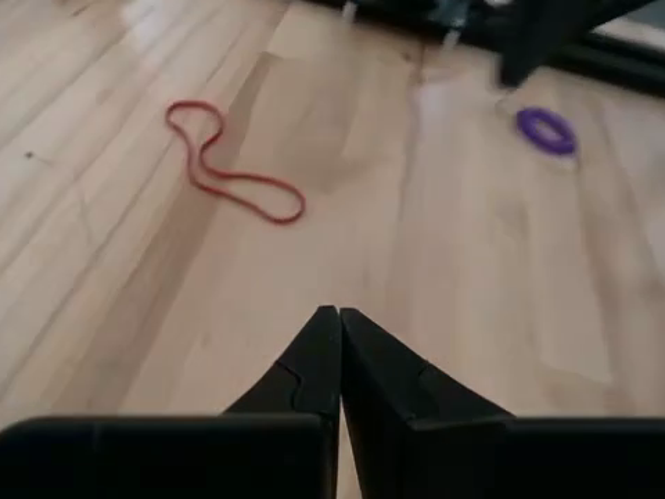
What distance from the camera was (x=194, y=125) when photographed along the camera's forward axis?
0.317 metres

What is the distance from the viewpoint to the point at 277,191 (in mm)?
294

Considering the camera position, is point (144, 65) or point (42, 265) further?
point (144, 65)

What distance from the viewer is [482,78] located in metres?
0.439

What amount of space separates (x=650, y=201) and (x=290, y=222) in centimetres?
29.2

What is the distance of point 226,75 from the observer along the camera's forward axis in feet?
1.186

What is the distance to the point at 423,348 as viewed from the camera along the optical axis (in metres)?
0.246

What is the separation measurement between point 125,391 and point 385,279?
15.2cm

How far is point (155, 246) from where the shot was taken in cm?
24.8

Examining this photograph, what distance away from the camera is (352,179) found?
316 mm

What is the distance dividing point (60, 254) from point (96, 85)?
0.520 ft

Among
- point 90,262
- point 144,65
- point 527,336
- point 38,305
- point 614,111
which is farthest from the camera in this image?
point 614,111

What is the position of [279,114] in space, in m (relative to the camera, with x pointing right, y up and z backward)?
(-0.042, 0.104, -0.344)

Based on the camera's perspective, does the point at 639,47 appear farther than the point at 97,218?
Yes

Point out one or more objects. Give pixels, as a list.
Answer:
- thin red rubber band [208,169]

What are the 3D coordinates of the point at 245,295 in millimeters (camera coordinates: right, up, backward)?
(-47, -25, -241)

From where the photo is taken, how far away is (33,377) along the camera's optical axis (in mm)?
192

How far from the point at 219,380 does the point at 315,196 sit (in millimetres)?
138
